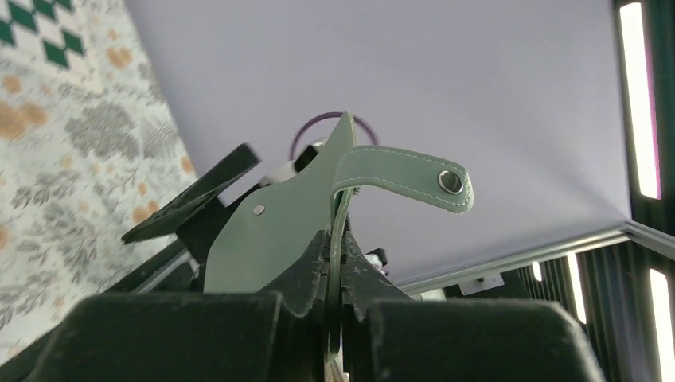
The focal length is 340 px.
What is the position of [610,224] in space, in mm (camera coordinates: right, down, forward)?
(639, 69, 798)

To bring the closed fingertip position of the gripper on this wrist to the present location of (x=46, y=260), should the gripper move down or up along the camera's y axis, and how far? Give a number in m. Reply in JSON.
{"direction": "down", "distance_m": 0.057}

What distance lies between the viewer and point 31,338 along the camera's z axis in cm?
35.1

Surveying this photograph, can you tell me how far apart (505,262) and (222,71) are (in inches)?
31.14

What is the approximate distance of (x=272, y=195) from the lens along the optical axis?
19.9cm

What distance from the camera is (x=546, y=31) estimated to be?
69.8 cm

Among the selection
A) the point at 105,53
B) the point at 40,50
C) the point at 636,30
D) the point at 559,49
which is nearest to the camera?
the point at 40,50

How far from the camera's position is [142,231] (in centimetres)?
23.3

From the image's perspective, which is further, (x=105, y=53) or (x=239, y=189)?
(x=239, y=189)

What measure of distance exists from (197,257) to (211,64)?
1.947 ft

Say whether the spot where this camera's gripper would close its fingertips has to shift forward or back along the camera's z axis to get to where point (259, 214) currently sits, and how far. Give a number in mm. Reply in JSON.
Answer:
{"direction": "forward", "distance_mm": 51}

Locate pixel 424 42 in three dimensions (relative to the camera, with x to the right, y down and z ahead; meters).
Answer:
(0.181, -0.321, 0.719)

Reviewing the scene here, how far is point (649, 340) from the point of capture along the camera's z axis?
2855 mm

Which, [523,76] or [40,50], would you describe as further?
[523,76]

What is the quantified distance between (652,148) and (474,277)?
2.11m

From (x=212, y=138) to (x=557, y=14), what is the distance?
78.4 centimetres

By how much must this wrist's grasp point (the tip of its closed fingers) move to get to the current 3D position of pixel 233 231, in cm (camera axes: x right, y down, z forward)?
(-6.5, 0.5, 6.9)

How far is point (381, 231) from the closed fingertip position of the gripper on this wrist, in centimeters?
69.5

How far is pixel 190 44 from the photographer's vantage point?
74.2cm

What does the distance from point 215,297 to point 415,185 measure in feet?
0.27

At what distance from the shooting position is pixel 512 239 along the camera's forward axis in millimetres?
820

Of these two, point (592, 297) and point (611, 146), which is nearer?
point (611, 146)

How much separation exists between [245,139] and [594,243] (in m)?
0.85

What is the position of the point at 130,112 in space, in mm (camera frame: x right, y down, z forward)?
(-379, -149, 617)

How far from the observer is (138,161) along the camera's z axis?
59.7cm

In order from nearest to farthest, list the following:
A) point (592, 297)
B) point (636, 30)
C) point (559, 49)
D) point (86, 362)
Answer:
point (86, 362)
point (559, 49)
point (636, 30)
point (592, 297)

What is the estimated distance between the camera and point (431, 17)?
2.316 feet
